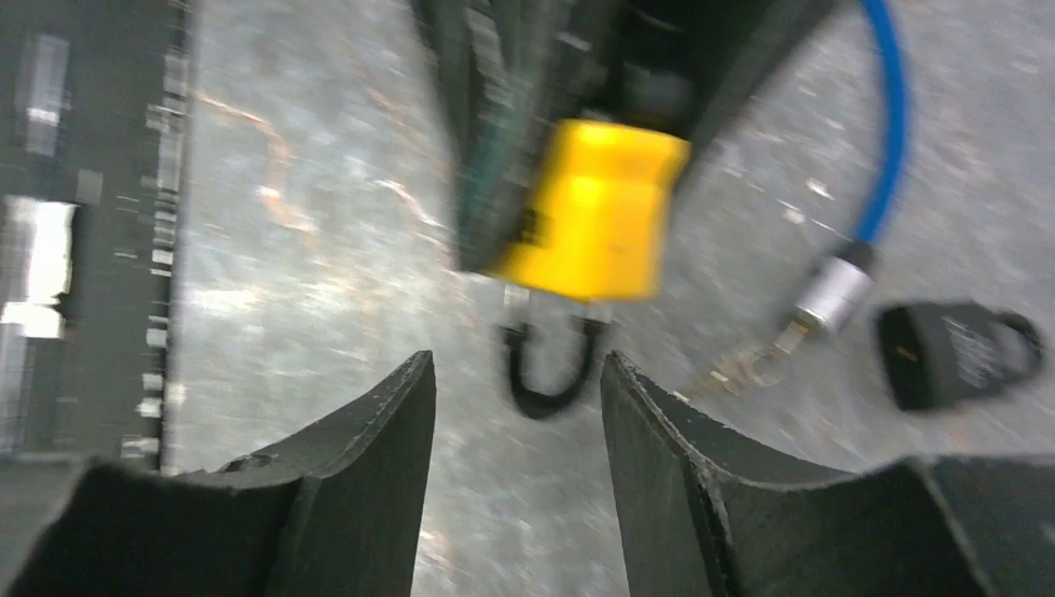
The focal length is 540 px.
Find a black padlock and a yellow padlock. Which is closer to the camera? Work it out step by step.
Black padlock: pixel (943, 348), depth ~ 26.1 cm
Yellow padlock: pixel (584, 255), depth ~ 10.3 cm
Compare the depths: 10.3 < 26.1
Closer to the camera: yellow padlock
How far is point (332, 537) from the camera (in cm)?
6.8
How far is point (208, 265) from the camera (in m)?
0.270
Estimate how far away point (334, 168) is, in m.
0.288
